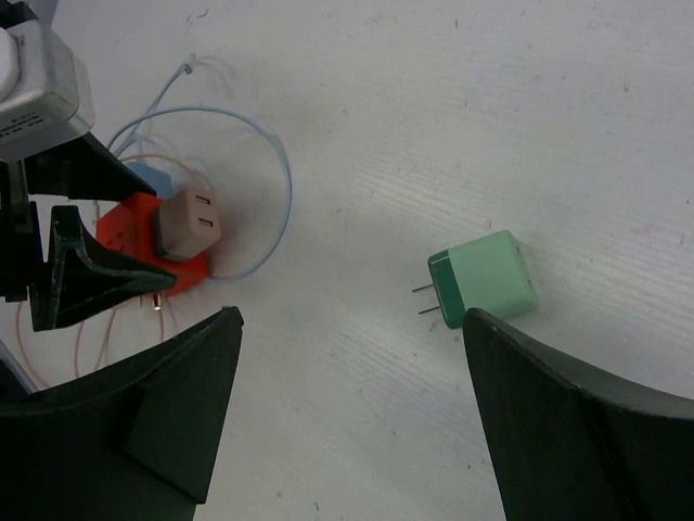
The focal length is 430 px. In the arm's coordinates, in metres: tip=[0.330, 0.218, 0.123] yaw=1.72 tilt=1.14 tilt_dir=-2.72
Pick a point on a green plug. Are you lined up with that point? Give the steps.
Green plug: pixel (483, 274)
Where the gripper would land if lowered straight down: (453, 330)
Offset right in the picture ≈ 0.026 m
Offset up in the picture ≈ 0.025 m
Picture right, in the arm's axes = (cos(yaw), sin(yaw)) = (cos(1.72), sin(1.72)) = (-0.149, 0.989)
Picture up, in the arm's axes = (-sin(yaw), cos(yaw)) = (-0.989, -0.149)
Move = offset right × picture right + offset up × picture up = 0.026 × (-0.149, 0.989) + 0.025 × (-0.989, -0.149) = (-0.029, 0.022) m
New position = tip + move = (0.330, 0.218) + (-0.029, 0.022) = (0.301, 0.240) m
Distance to move = √((-0.029)² + 0.022²) = 0.036 m
Lined up (within 0.02 m)? 0.036 ≥ 0.02, so no
